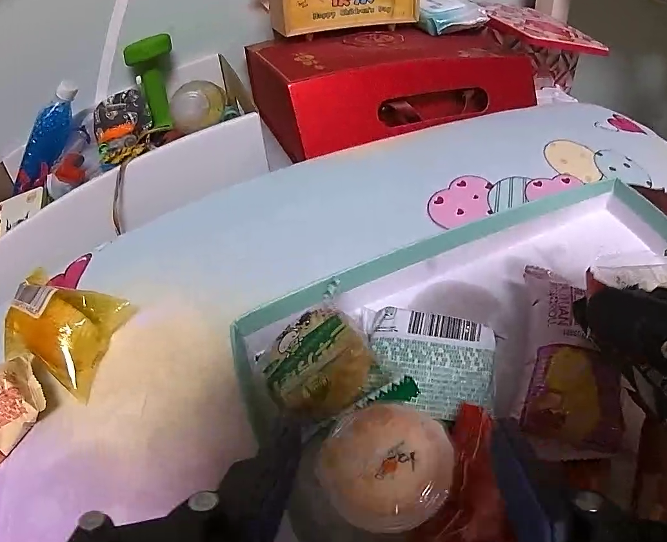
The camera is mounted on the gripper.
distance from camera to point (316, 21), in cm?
47.6
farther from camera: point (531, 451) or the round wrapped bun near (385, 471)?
round wrapped bun near (385, 471)
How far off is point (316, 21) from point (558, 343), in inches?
20.4
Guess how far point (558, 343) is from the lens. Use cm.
15.0
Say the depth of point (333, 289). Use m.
0.205
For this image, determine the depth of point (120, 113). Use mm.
475
